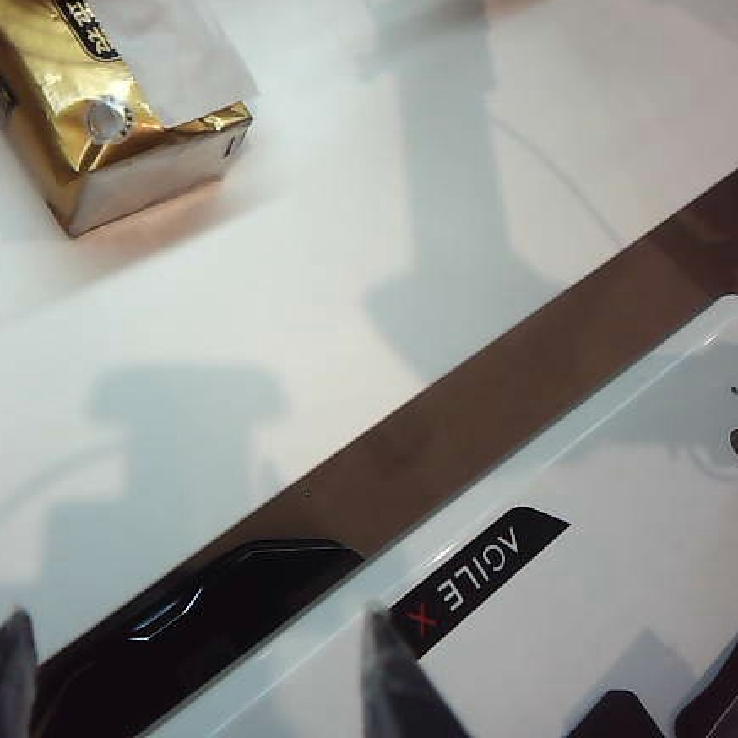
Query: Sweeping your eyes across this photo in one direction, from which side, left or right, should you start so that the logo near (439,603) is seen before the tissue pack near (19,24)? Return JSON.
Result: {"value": "right"}
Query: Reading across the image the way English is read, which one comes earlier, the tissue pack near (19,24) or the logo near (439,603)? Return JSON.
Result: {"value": "the tissue pack"}
